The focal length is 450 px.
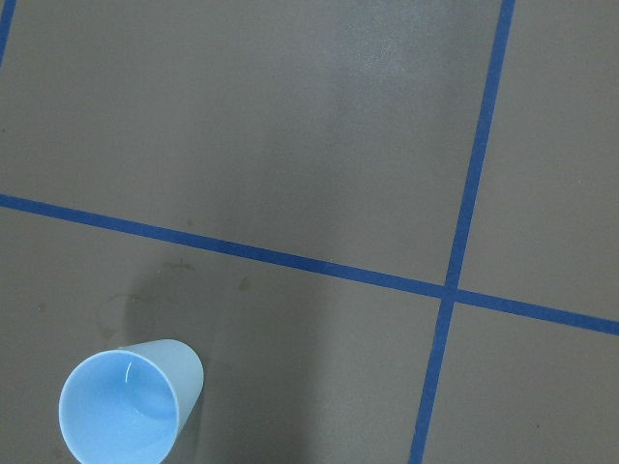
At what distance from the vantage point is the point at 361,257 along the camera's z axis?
0.342 m

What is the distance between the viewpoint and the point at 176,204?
1.156 feet

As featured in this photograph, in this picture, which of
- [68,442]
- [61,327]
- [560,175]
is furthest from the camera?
[61,327]

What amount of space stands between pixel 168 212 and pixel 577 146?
317 mm

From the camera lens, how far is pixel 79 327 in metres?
0.355

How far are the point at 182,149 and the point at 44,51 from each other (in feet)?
0.466

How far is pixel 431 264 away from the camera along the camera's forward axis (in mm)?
338

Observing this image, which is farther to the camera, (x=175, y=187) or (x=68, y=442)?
(x=175, y=187)

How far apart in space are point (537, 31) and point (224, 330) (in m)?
0.331

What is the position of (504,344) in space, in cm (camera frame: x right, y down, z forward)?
(14.6, 8.6, 33.4)

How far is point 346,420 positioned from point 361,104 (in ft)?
0.796

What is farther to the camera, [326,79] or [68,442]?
[326,79]

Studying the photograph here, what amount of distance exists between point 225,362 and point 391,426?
0.135m

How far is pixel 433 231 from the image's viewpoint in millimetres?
339

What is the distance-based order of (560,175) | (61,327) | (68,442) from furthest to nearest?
1. (61,327)
2. (560,175)
3. (68,442)

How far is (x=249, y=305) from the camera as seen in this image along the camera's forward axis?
1.137 feet

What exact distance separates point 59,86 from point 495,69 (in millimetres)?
345

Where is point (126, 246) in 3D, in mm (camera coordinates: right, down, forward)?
(-146, 13, 354)

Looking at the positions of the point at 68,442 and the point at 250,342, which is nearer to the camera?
the point at 68,442

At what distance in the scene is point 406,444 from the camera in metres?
0.336

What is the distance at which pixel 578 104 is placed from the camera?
33.4cm

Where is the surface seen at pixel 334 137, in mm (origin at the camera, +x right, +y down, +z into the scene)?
(19, -72, 345)

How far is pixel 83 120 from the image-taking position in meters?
0.359
